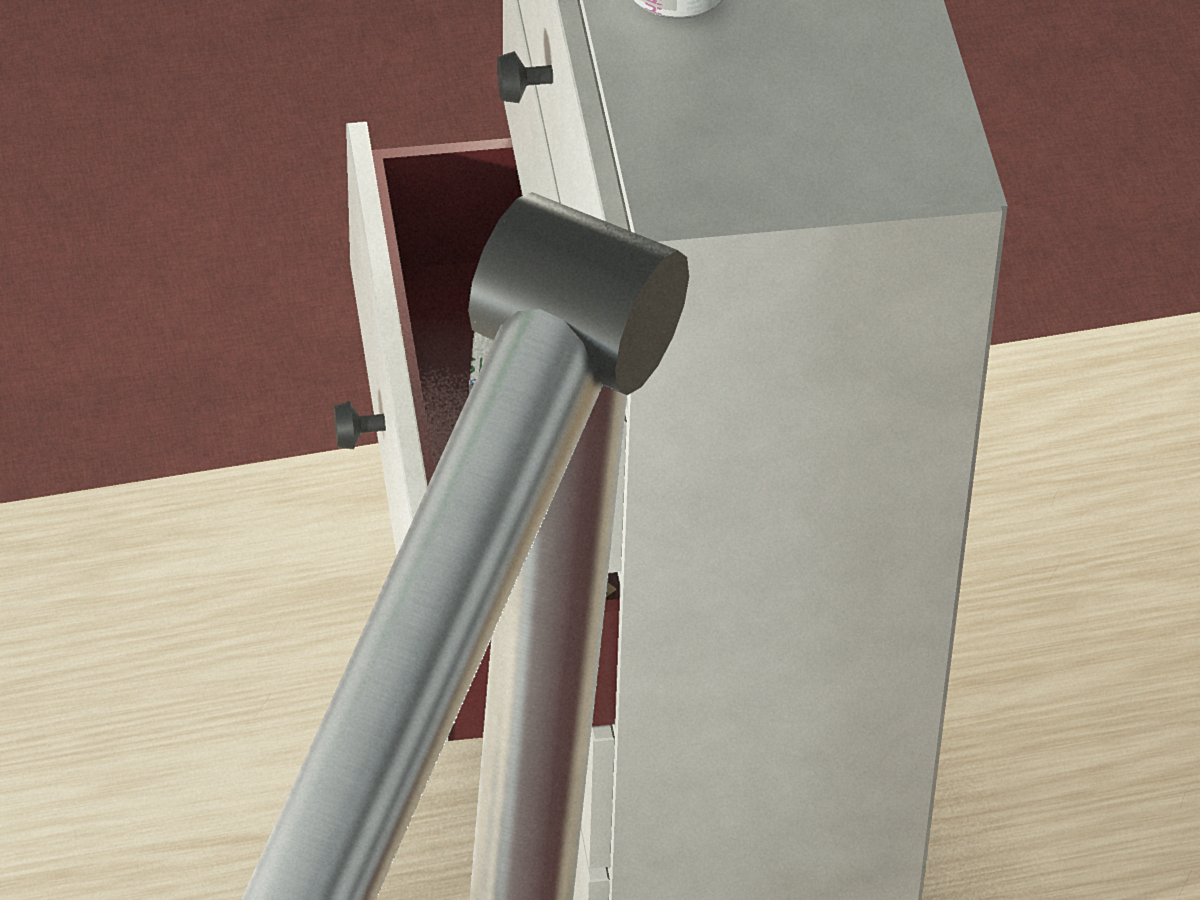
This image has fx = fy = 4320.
<question>What distance is the surface at (199, 896) from the camera at?</question>
<answer>2.63 m</answer>
<question>Can you tell if the surface at (283, 258) is closer to the camera than the surface at (480, 515)? Answer yes or no.</question>
<answer>No</answer>
<question>How far back from the lens is the surface at (777, 892)?</question>
<answer>2.50 m</answer>
